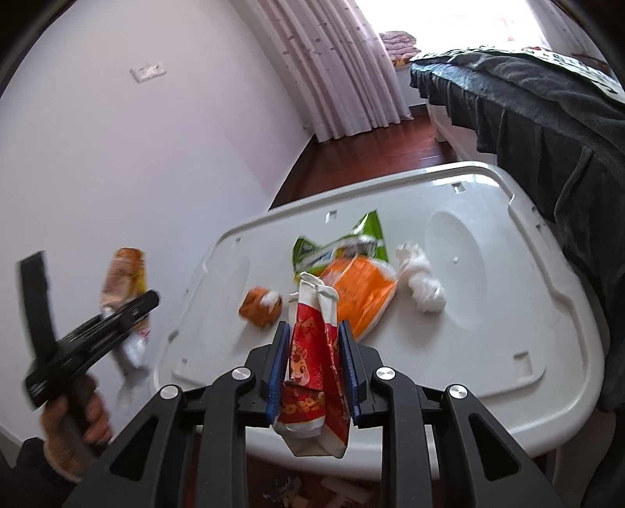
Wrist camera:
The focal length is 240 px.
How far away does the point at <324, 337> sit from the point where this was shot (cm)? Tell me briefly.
The point at <324, 337> is at a depth of 10.8 cm.
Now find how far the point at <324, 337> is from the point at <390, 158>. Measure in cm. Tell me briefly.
The straight-line distance between the point at <390, 158> and the point at <324, 337> is 143.7 cm.
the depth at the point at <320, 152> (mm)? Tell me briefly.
Measured from the camera, the point at <320, 152> is 1759 mm away.
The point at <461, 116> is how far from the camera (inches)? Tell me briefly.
The point at <461, 116> sits 19.1 in from the camera.
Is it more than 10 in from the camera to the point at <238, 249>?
yes
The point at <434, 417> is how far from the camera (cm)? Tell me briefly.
The point at <434, 417> sits 6.3 cm from the camera.
